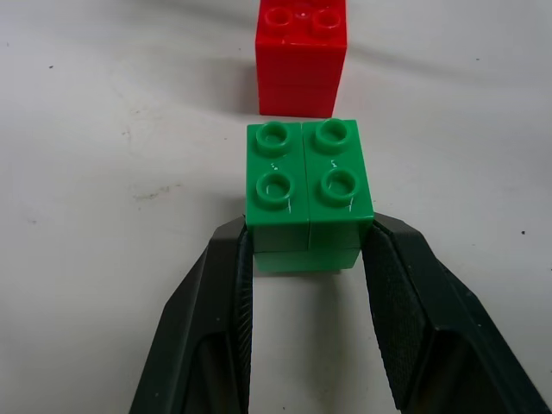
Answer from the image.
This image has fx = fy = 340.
Prompt: depth of the green cube at [311, 185]
Give it in centimeters.
Response: 9.0 cm

Prompt: How far is pixel [379, 322] from where the picture was taken? Give it in centimeters.
Response: 9.0 cm

Prompt: Any idea how far pixel [343, 172] is from the green cube at [311, 185]? Give it in centimeters.
Response: 0.9 cm

Prompt: depth of pixel [431, 77]
Give it in centimeters.
Response: 15.4 cm

Prompt: Depth reading at pixel [469, 240]? Give it in centimeters.
Response: 11.9 cm

Prompt: need distance pixel [469, 240] to pixel [370, 280]
Give it in centimeters.
Response: 4.6 cm

